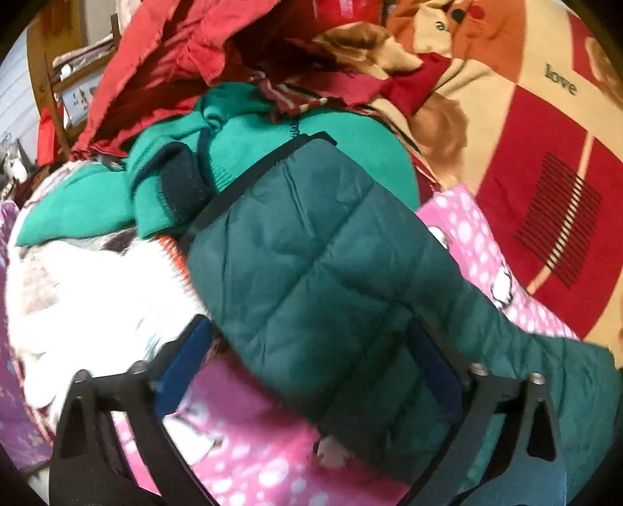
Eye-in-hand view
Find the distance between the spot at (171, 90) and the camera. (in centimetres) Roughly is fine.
13
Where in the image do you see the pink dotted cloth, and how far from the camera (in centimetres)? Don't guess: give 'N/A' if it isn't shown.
(249, 448), 10 cm
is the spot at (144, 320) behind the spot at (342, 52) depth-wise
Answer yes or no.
no
